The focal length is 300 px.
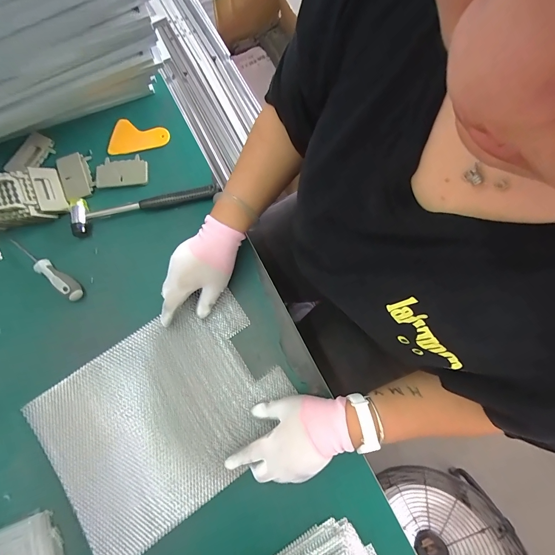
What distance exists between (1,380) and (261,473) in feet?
1.328

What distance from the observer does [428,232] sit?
24.3 cm

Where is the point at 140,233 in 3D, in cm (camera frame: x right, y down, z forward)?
(-22.6, -7.3, 50.3)

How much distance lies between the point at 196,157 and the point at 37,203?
1.246ft

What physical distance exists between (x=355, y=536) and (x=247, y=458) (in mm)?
163

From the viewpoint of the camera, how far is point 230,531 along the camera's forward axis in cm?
47.9

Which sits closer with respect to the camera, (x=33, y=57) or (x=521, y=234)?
(x=521, y=234)

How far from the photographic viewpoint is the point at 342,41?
238 millimetres

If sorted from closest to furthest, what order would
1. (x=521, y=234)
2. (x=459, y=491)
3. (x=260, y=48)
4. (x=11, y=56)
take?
(x=521, y=234) → (x=11, y=56) → (x=459, y=491) → (x=260, y=48)

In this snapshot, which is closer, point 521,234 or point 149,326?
point 521,234

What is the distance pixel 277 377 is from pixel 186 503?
0.197m

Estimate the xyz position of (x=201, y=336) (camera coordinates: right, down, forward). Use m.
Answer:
(-0.115, 0.089, 0.460)

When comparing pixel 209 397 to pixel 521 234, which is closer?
pixel 521 234

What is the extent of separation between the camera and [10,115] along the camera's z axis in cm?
47.1

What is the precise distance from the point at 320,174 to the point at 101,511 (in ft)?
1.672

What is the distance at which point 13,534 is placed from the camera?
0.380 meters

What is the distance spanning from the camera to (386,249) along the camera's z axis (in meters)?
0.270

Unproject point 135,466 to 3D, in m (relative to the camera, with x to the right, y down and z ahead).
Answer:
(-0.195, 0.260, 0.420)

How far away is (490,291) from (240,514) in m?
0.521

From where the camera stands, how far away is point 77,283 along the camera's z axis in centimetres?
47.1

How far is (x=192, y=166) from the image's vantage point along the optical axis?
0.766 meters

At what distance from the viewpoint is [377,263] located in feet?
0.912

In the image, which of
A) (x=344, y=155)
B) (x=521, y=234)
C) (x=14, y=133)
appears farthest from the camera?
(x=14, y=133)
